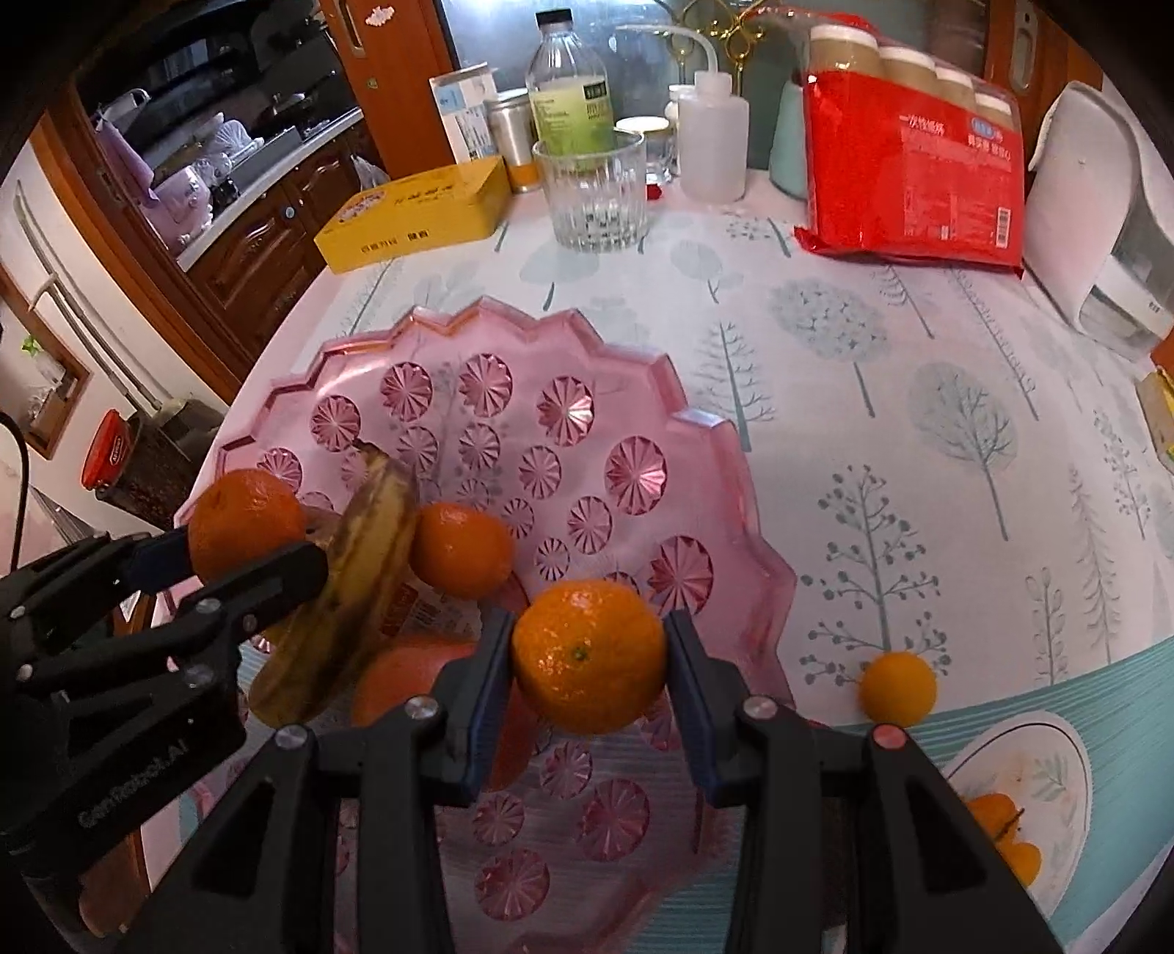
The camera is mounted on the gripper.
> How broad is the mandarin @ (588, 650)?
1.5 in
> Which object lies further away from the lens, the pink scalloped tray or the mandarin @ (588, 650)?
The pink scalloped tray
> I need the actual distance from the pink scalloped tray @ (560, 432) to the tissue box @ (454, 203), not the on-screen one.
10.8 in
